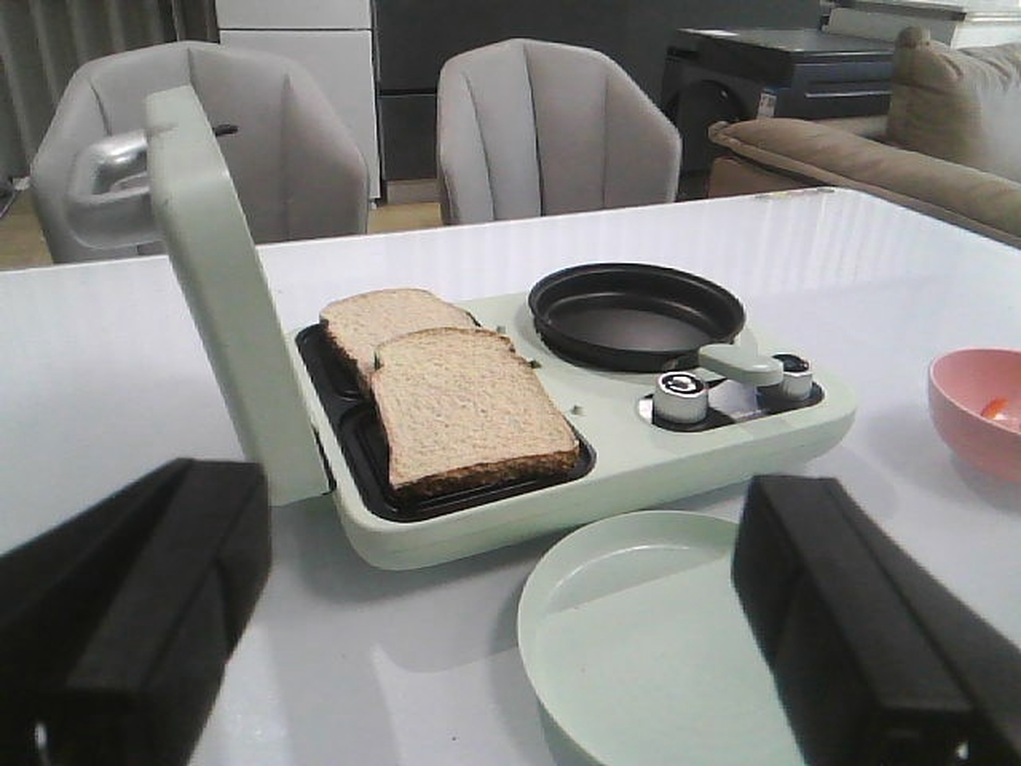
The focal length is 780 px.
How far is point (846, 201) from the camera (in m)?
1.121
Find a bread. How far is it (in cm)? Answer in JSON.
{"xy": [469, 418], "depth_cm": 45.5}
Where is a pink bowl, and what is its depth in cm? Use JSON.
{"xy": [973, 382], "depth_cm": 58.6}
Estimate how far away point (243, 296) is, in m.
0.310
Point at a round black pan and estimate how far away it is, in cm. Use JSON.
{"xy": [622, 318], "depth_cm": 63.7}
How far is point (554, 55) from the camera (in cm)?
147.0
